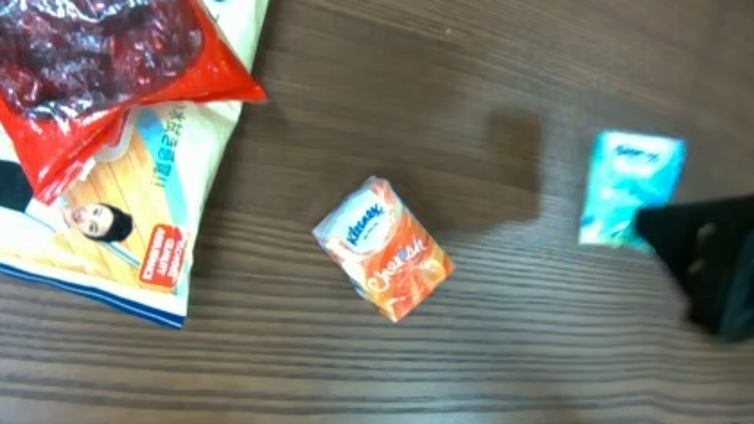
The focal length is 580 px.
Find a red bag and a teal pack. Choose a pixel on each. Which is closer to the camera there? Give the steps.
Red bag: at (61, 8), depth ≈ 22.3 cm
Teal pack: at (636, 160), depth ≈ 40.1 cm
Depths: 22.3 < 40.1
Answer: red bag
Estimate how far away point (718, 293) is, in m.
0.278
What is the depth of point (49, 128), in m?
0.226
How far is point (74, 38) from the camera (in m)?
0.226
